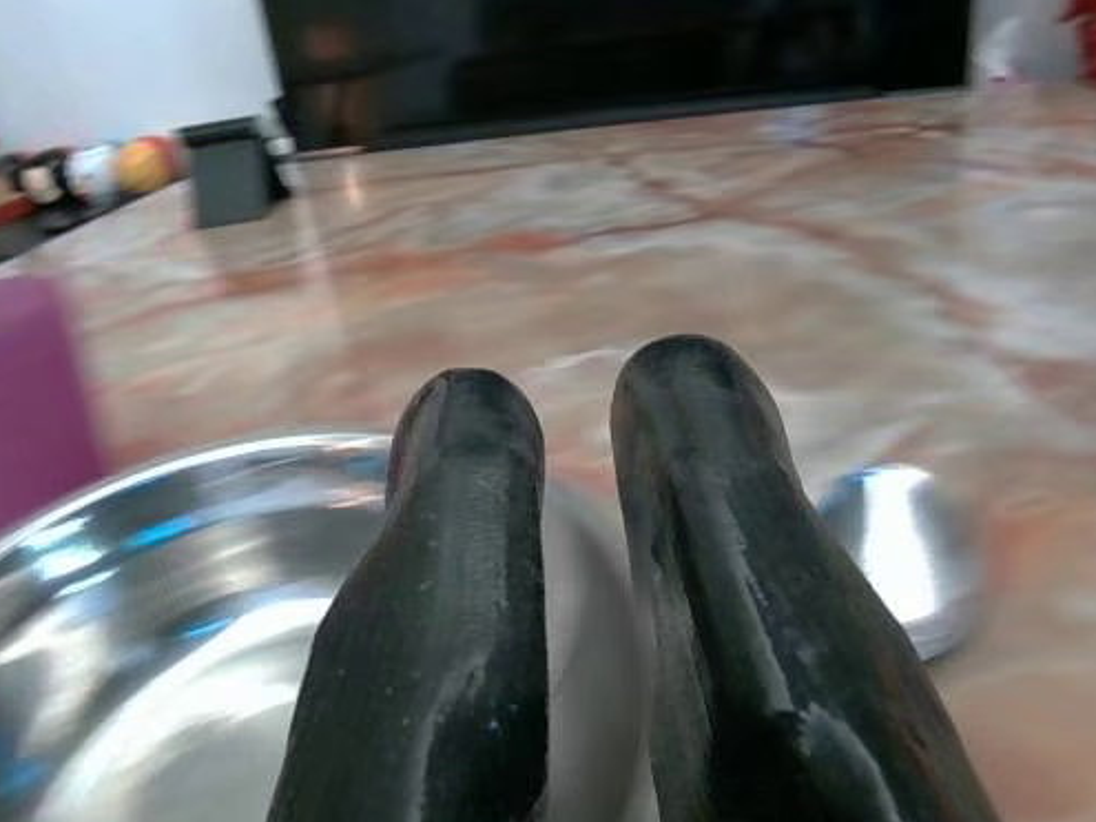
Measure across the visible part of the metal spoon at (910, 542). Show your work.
Real size ≈ 4.3 cm
Edge pixels: (860, 473), (971, 627)
Apparent size = √((971 - 860)² + (627 - 473)²) = 190 px
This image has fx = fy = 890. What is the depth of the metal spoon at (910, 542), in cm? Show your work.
Depth = focal length · real size / apparent size = 890 · 4.3 / 190 = 20.1 cm
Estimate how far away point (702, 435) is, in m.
0.082
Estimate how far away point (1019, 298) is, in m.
0.365
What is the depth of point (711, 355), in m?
0.098
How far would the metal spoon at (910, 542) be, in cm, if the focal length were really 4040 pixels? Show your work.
Depth = focal length · real size / apparent size = 4040 · 4.3 / 190 = 91.4 cm
